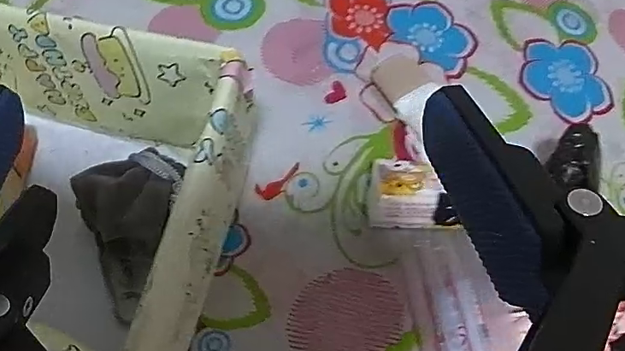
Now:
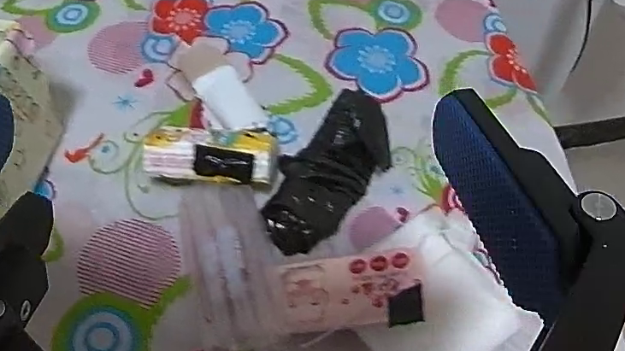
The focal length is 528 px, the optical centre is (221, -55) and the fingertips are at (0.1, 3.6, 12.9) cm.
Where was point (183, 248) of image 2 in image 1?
[406, 301]
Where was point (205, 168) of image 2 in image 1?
[445, 218]
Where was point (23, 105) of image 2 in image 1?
[236, 148]
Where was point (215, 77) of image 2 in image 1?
[420, 97]
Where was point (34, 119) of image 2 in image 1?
[240, 159]
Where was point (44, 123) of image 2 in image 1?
[244, 160]
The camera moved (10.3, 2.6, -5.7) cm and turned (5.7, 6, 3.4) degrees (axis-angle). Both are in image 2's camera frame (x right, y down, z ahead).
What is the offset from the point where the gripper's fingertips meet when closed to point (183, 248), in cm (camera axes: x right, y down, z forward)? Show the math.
Same point in image 1: (406, 301)
Lens distortion: too large to triangulate
Estimated depth ≈ 25.8 cm
Right of the camera ≈ -2.1 cm
Down from the camera ≈ 16.9 cm
Offset = (right, down, depth) - fingertips = (-2.1, 16.9, 25.8) - (0.1, 3.6, 12.9) = (-2.2, 13.3, 12.9) cm
Between the fingers? no
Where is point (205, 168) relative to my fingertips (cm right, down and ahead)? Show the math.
Same point in image 1: (445, 218)
Lens distortion: too large to triangulate
Estimated depth ≈ 26.7 cm
Right of the camera ≈ -0.9 cm
Down from the camera ≈ 12.1 cm
Offset = (right, down, depth) - fingertips = (-0.9, 12.1, 26.7) - (0.1, 3.6, 12.9) = (-1.0, 8.5, 13.8) cm
Between the fingers? no
